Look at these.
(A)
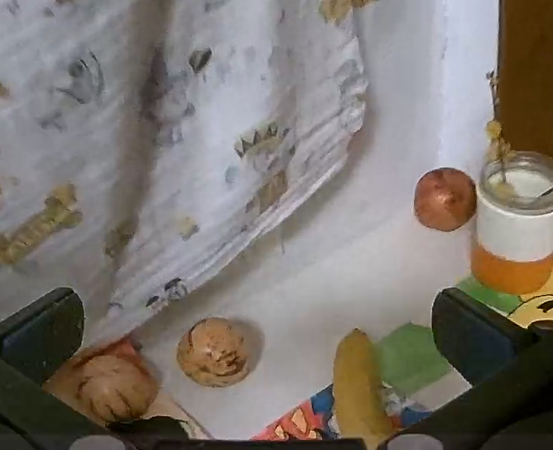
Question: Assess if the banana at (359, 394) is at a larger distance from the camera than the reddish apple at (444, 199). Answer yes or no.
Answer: no

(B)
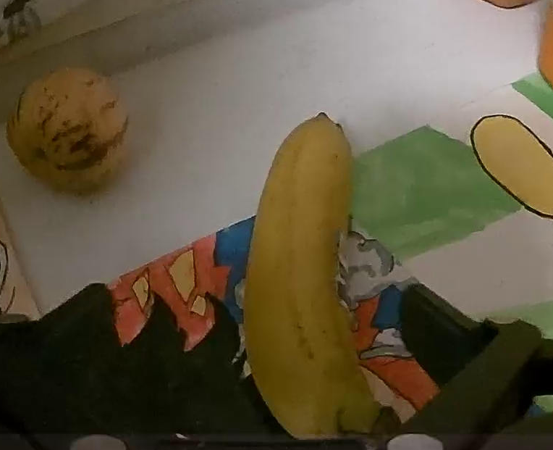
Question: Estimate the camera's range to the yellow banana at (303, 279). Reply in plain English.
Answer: The yellow banana at (303, 279) sits about 6.6 inches away.

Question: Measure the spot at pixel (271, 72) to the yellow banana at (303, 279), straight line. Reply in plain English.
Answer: I get 5.7 inches.

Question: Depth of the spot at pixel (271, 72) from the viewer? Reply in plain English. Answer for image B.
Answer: Around 10.8 inches.

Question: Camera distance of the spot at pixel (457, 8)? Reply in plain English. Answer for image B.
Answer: I'd say 12.1 inches.

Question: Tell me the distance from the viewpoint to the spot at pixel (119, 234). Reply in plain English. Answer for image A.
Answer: Roughly 14.4 inches from the viewpoint.

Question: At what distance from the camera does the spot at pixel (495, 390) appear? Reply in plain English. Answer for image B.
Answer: About 2.9 inches.

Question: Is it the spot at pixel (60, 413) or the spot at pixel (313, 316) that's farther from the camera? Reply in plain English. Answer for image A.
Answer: The more distant is the spot at pixel (313, 316).

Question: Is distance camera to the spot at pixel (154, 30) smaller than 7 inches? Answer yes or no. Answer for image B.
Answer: no

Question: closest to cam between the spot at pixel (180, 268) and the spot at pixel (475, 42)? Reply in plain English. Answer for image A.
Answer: It looks like the spot at pixel (180, 268) is nearer.

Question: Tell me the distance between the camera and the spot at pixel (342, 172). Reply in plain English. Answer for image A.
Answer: It's about 19.9 inches away.

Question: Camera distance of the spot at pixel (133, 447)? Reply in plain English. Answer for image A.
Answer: 2.2 inches or so.

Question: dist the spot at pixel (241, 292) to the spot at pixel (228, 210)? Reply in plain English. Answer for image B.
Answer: About 1.6 inches apart.

